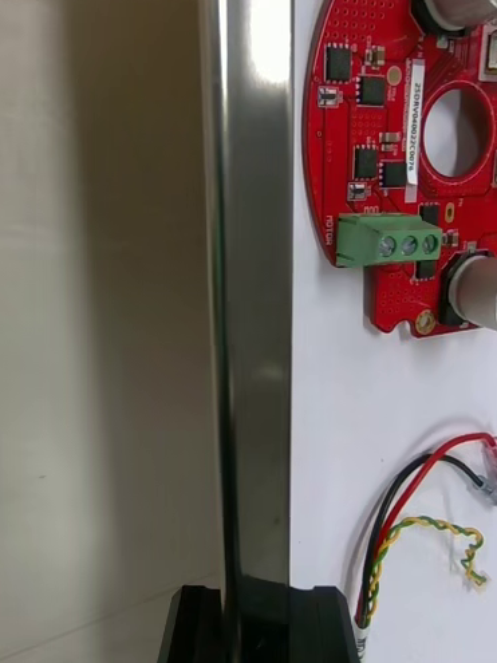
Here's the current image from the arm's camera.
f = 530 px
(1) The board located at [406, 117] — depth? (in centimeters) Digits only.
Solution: 14.6
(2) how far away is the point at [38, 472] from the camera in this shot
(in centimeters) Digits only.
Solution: 11.8
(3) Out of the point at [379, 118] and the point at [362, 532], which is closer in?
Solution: point at [379, 118]
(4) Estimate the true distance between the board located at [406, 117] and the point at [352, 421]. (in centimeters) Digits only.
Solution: 9.2
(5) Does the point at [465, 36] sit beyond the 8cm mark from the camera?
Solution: yes
